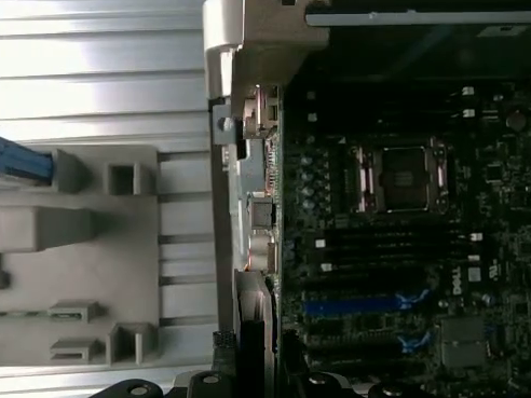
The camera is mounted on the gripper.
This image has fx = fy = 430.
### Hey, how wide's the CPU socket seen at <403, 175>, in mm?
86 mm

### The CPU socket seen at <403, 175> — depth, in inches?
Roughly 15.8 in.

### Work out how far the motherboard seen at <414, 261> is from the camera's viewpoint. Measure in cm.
It's about 40.2 cm away.

